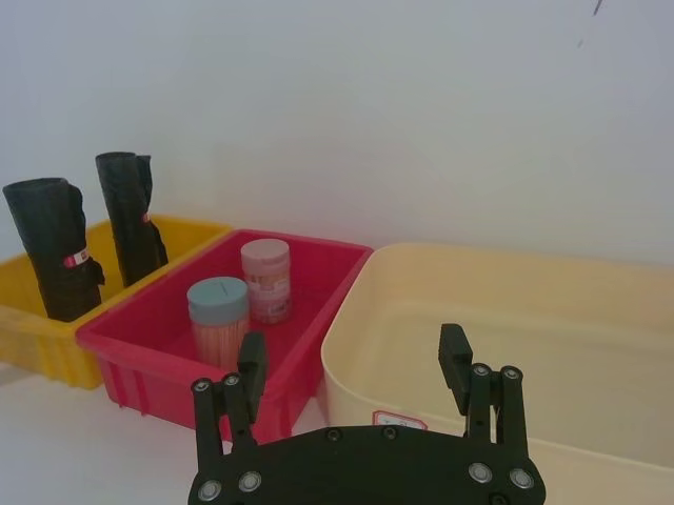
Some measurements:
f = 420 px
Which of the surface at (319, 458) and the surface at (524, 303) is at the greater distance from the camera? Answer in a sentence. Of the surface at (319, 458) and the surface at (524, 303), the more remote from the camera is the surface at (524, 303).
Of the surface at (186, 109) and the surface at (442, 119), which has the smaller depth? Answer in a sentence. When the surface at (186, 109) and the surface at (442, 119) are compared by distance to the camera, the closer is the surface at (442, 119).
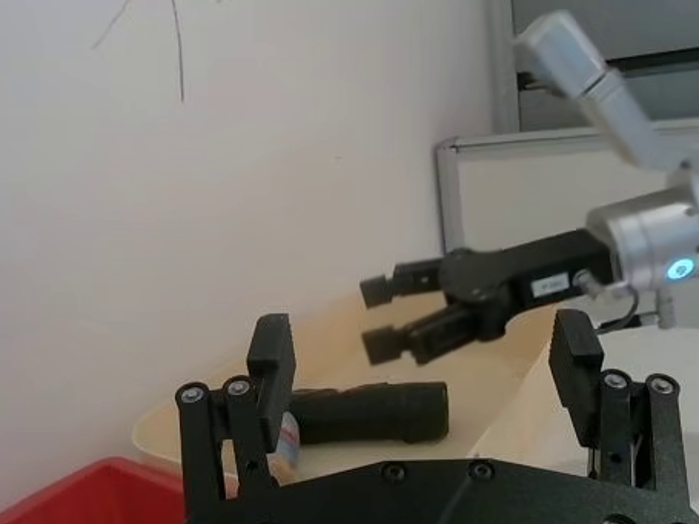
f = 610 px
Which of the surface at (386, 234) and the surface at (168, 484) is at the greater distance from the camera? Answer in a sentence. Of the surface at (386, 234) and the surface at (168, 484), the more remote from the camera is the surface at (386, 234).
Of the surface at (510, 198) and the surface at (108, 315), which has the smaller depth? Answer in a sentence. When the surface at (510, 198) and the surface at (108, 315) are compared by distance to the camera, the closer is the surface at (108, 315).
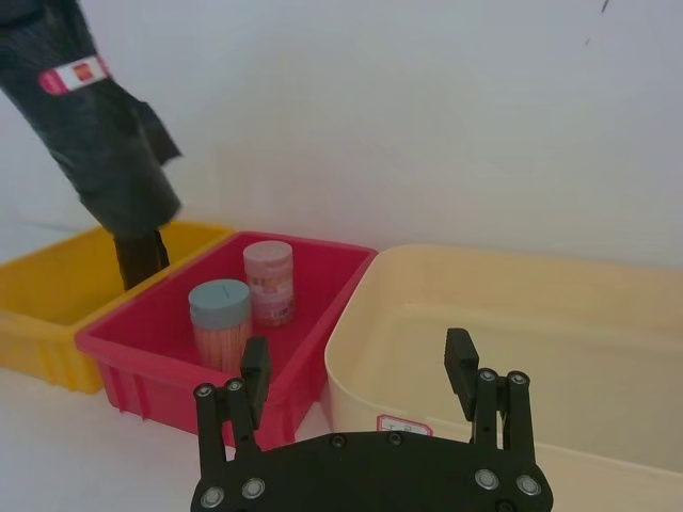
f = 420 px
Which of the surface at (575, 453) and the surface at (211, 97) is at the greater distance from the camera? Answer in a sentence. Of the surface at (575, 453) and the surface at (211, 97), the more remote from the camera is the surface at (211, 97).
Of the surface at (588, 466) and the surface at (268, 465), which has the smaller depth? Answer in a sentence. When the surface at (588, 466) and the surface at (268, 465) are compared by distance to the camera, the closer is the surface at (268, 465).
